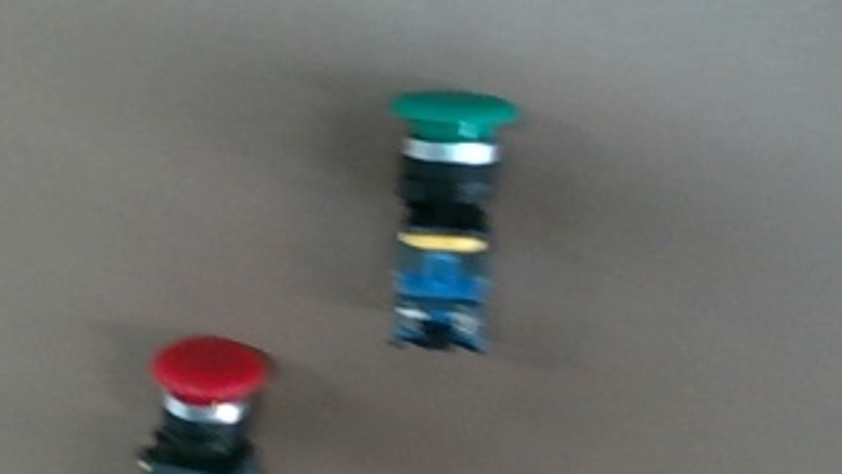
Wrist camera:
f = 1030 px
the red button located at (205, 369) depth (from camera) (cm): 35
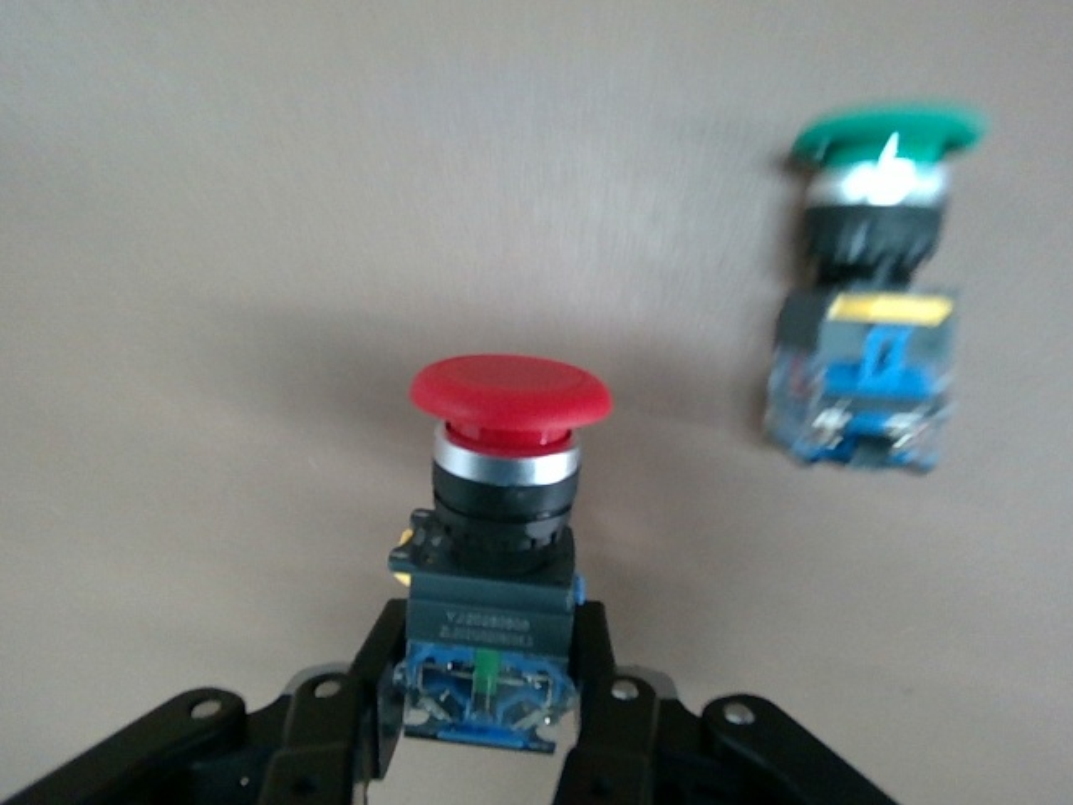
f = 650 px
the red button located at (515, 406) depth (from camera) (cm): 12
